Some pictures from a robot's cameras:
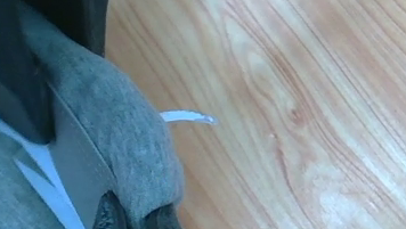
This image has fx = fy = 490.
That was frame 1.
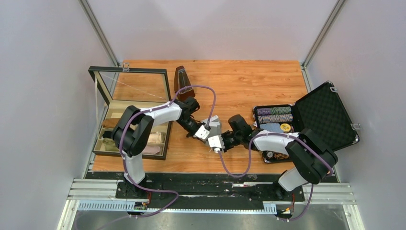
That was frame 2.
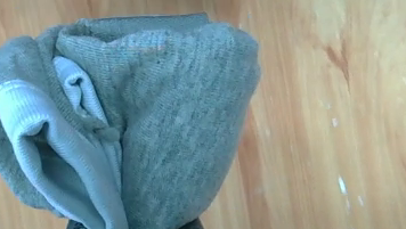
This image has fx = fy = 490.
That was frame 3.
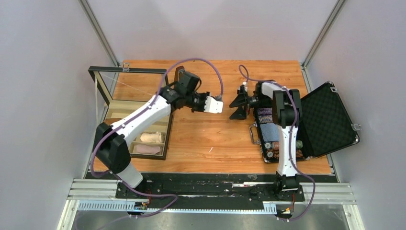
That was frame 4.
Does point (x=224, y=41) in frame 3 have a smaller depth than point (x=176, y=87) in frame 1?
yes
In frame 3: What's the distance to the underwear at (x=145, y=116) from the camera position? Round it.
11 centimetres
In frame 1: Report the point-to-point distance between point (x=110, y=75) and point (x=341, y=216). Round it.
9 centimetres
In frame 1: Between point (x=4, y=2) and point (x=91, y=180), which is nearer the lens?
point (x=4, y=2)
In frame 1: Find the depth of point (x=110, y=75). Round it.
14 centimetres
